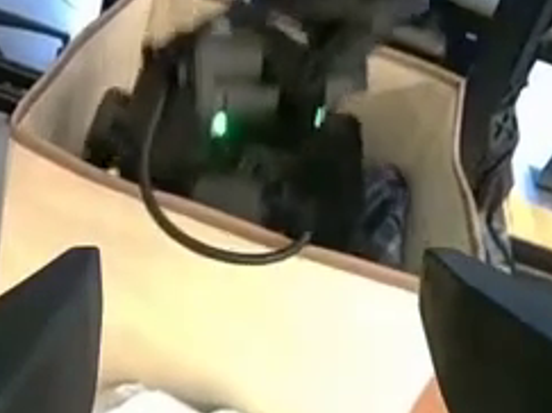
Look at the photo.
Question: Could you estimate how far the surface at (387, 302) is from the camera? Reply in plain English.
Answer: The camera is 428 millimetres from the surface at (387, 302).

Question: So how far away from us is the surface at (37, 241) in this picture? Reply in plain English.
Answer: The camera is 446 millimetres from the surface at (37, 241).

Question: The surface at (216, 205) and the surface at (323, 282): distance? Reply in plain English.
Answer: They're about 75 millimetres apart.

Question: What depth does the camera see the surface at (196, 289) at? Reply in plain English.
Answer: Approximately 445 millimetres.

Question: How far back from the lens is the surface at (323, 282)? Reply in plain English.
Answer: I'd estimate 427 millimetres.

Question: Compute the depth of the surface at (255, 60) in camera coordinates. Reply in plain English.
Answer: Estimated at 413 millimetres.

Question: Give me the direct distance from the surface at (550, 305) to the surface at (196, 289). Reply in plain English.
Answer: The distance is about 367 millimetres.

